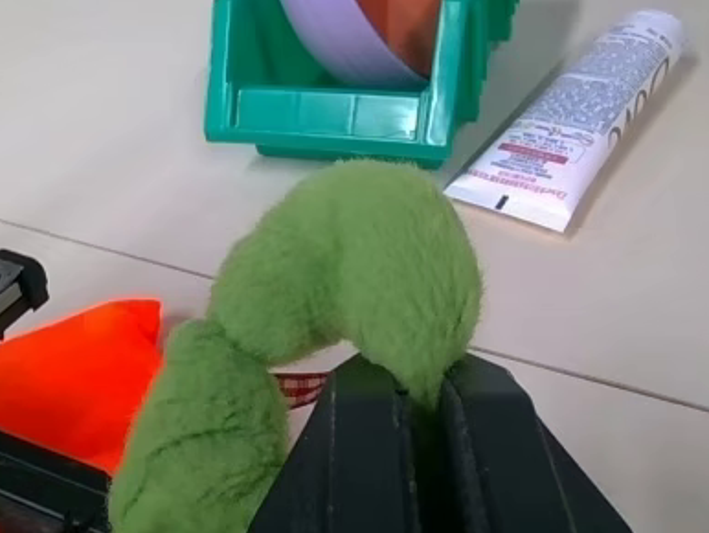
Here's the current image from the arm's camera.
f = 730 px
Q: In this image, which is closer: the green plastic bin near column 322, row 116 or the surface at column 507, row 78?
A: the green plastic bin near column 322, row 116
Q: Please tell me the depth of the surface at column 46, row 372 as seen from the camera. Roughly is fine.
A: 25 cm
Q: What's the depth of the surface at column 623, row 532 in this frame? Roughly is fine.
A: 6 cm
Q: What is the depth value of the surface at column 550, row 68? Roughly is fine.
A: 41 cm
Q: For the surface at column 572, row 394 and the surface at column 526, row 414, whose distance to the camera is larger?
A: the surface at column 572, row 394
